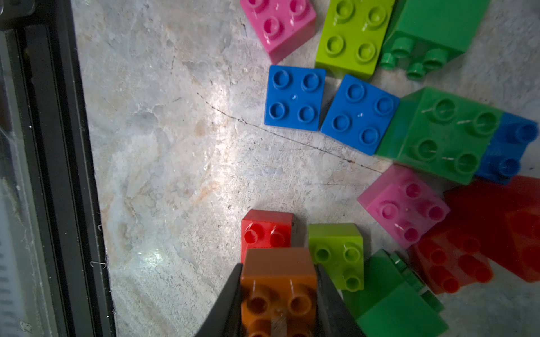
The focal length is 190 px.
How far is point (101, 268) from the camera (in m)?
0.162
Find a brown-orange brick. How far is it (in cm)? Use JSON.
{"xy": [279, 280], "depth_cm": 7.6}
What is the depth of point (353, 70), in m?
0.100
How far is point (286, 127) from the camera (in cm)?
10.9
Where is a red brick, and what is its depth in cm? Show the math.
Position in the image: (266, 230)
Opposite edges: (241, 235), (291, 239)
Size in pixels = sqrt((291 - 241)^2 + (239 - 235)^2) = 50 px
Real size ≈ 3.1 cm
Distance from the camera = focal length * real size / size in pixels = 190 * 3.1 / 50 = 11.8 cm
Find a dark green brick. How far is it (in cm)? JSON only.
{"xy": [400, 309], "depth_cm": 10.0}
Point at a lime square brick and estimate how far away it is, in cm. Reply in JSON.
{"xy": [336, 253], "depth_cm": 11.2}
